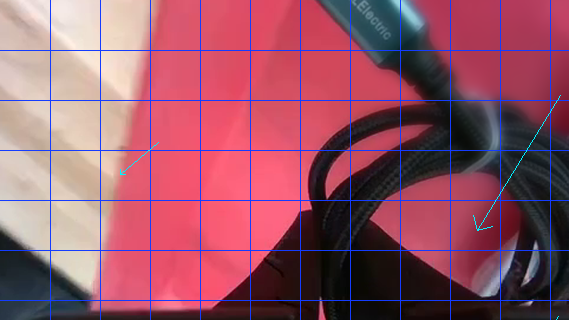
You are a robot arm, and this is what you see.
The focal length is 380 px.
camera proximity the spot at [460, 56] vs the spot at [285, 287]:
The spot at [285, 287]
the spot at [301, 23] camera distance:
0.124 metres
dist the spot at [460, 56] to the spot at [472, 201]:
0.055 metres
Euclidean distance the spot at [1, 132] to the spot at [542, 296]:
0.230 metres
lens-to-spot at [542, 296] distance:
0.098 metres
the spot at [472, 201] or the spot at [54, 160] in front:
The spot at [472, 201]
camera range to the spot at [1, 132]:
0.190 metres
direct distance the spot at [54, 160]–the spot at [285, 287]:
0.169 metres
